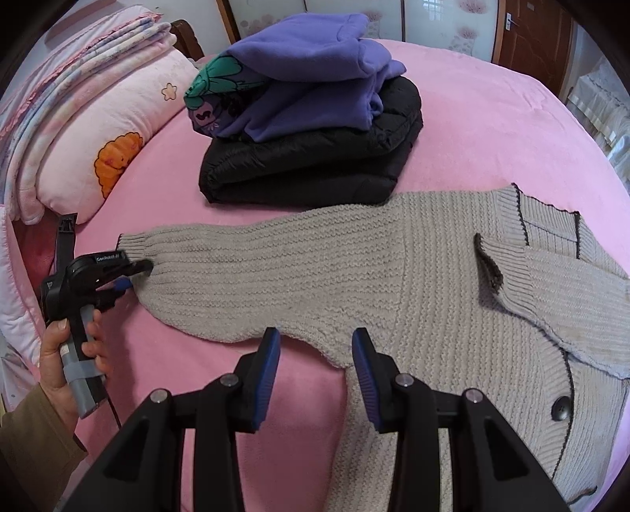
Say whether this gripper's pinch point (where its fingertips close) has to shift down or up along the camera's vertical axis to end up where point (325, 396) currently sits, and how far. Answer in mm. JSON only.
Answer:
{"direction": "down", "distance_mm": 76}

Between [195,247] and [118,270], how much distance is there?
0.11m

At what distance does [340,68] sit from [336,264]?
0.613 feet

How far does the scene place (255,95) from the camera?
0.748 feet

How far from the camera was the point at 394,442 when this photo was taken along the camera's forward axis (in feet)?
0.52

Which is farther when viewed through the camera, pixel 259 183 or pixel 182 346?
pixel 259 183

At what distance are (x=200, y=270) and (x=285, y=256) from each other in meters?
0.10

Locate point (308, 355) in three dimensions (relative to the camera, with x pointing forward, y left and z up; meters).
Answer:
(0.213, 0.006, -0.078)

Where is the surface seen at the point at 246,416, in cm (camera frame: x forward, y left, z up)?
(6.1, 2.1, -4.4)

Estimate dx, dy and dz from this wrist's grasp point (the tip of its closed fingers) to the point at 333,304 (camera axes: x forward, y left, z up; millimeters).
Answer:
(83, -16, 6)

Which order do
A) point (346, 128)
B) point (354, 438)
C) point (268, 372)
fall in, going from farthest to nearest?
1. point (346, 128)
2. point (354, 438)
3. point (268, 372)

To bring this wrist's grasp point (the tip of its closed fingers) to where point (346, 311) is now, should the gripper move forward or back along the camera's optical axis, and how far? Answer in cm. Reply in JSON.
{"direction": "forward", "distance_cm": 7.7}

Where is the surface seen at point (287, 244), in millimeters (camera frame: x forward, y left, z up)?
(262, 30, 28)

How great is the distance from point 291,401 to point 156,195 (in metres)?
0.41

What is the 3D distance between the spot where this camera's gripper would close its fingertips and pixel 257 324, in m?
0.10

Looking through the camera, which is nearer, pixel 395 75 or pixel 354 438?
pixel 354 438

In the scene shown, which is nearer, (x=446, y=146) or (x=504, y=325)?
(x=504, y=325)

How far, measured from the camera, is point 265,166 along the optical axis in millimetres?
246

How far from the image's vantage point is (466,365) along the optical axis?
173 millimetres

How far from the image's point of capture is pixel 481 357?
17.3cm

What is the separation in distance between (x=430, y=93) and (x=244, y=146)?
1.547 ft

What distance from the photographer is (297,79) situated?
17.6cm

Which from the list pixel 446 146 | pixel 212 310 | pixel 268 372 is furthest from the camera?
pixel 446 146

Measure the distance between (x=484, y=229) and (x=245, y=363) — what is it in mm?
284

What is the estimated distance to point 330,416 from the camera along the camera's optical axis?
0.608ft

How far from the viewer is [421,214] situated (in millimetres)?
249

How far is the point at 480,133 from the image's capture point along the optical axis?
0.32 m
